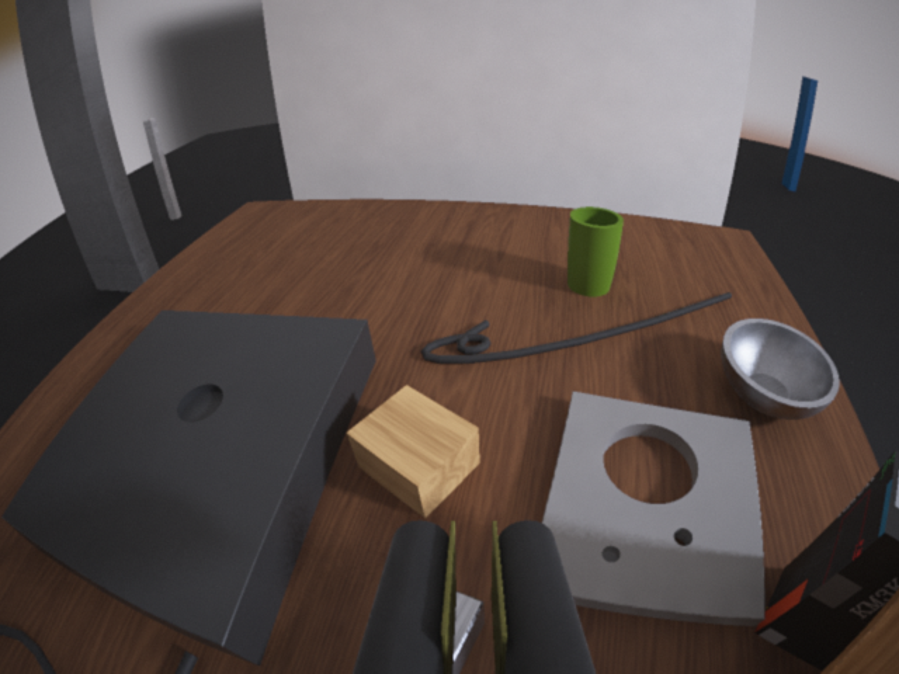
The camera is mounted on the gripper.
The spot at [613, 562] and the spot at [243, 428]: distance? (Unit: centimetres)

20 cm

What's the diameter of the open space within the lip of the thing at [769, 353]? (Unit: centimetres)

8 cm

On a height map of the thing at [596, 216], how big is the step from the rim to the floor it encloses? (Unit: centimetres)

6 cm

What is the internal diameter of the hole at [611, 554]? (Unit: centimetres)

1 cm

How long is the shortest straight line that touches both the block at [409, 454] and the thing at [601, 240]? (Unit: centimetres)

18 cm

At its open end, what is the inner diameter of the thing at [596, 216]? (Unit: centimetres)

3 cm

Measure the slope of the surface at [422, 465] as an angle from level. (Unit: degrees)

0 deg

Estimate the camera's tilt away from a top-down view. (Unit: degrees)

52 deg

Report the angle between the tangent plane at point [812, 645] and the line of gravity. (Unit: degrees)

0 deg

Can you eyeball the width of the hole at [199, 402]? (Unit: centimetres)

3 cm

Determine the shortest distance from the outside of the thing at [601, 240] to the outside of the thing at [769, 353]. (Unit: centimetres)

11 cm

